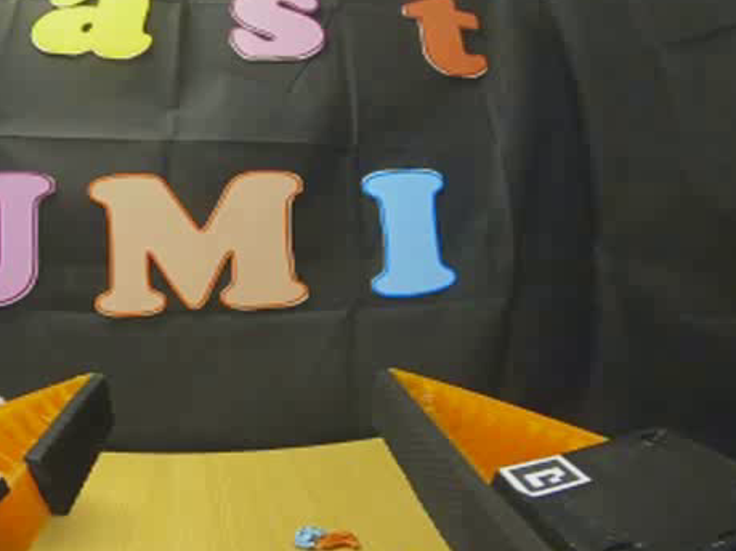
lens-to-spot at (566, 502) distance: 2.9 inches
camera depth of the spot at (50, 460): 3.5 inches
viewer distance to the spot at (48, 505): 3.3 inches
straight-line distance the spot at (566, 502) to the spot at (606, 449): 0.7 inches
the spot at (606, 449) distance from viewpoint: 3.4 inches
the spot at (12, 438) depth (from camera): 3.4 inches
